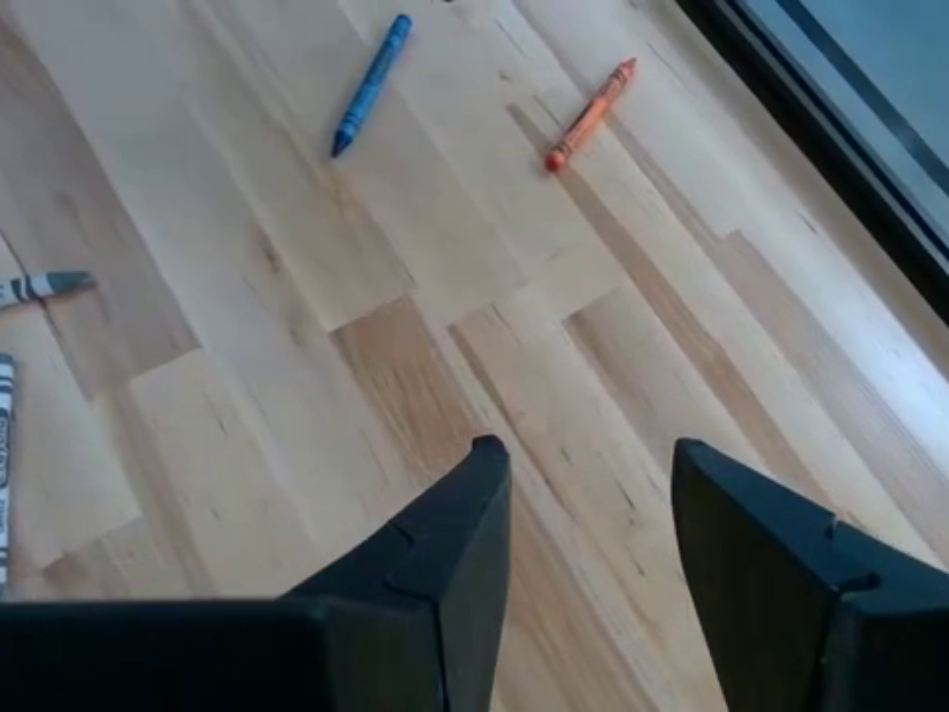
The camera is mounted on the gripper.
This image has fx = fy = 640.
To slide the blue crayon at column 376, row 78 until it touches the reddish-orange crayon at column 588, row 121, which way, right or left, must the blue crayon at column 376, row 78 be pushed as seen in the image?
right
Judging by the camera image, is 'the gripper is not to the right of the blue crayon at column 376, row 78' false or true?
false
